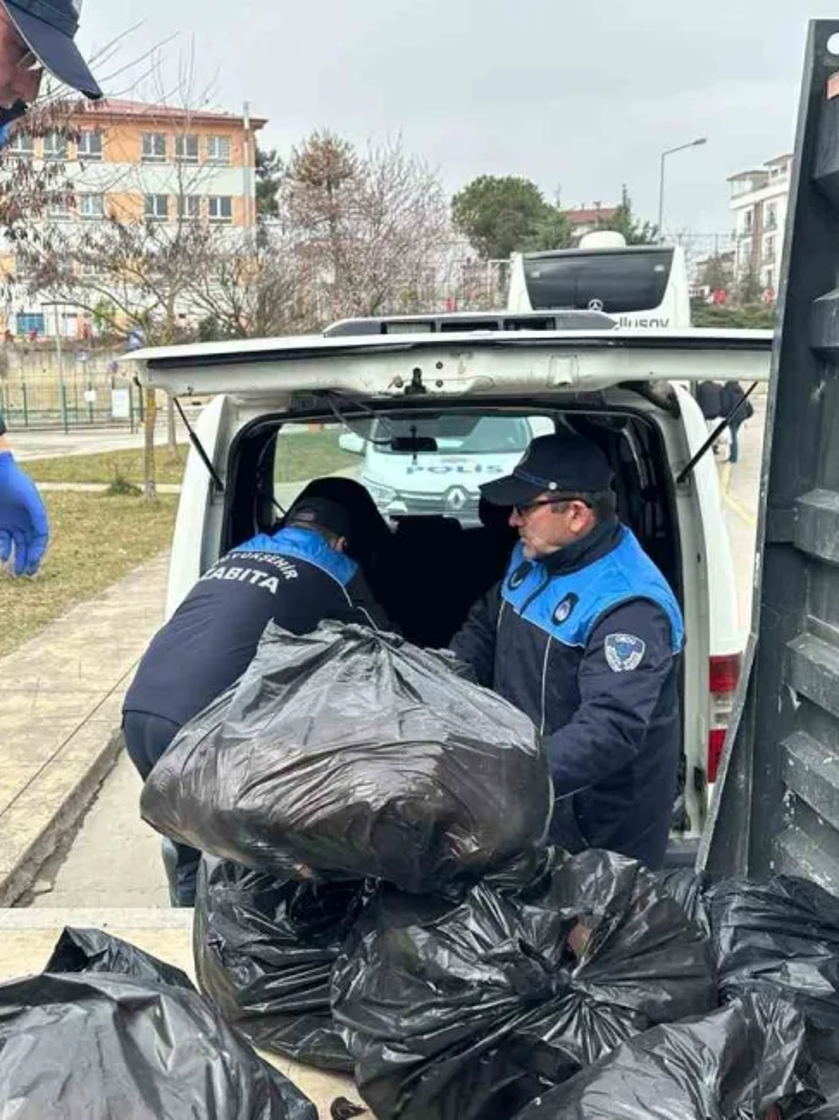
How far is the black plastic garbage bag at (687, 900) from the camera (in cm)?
216.6
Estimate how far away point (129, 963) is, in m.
2.033
